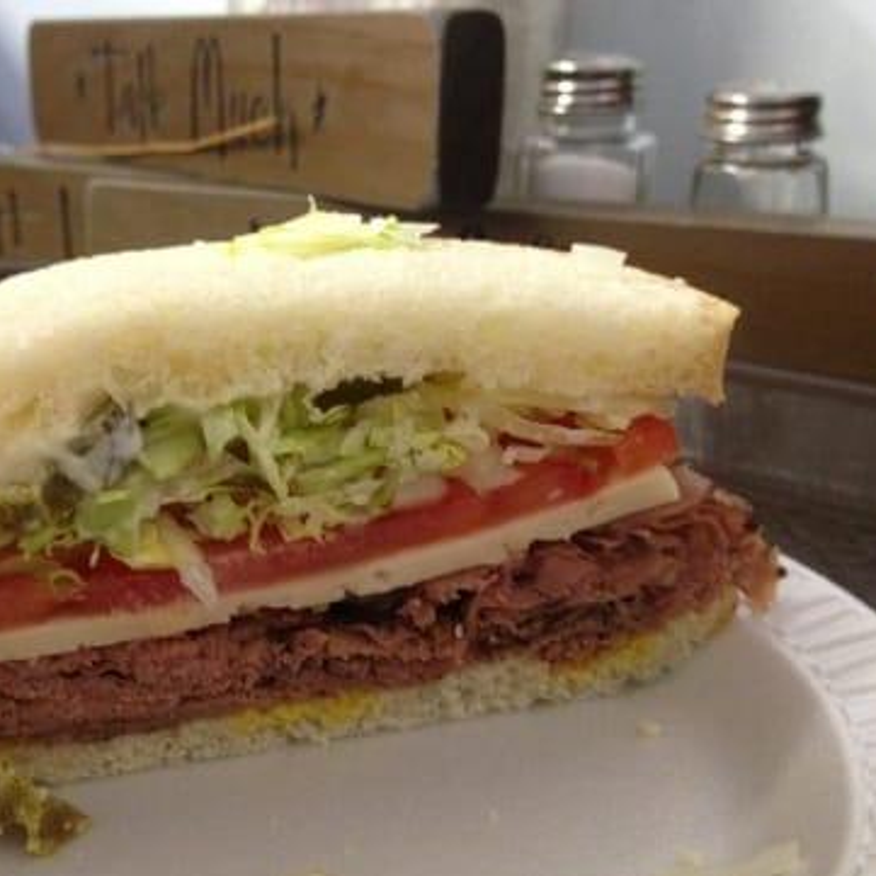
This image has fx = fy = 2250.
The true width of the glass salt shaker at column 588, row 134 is 50 mm.
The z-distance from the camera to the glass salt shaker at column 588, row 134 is 779 mm.
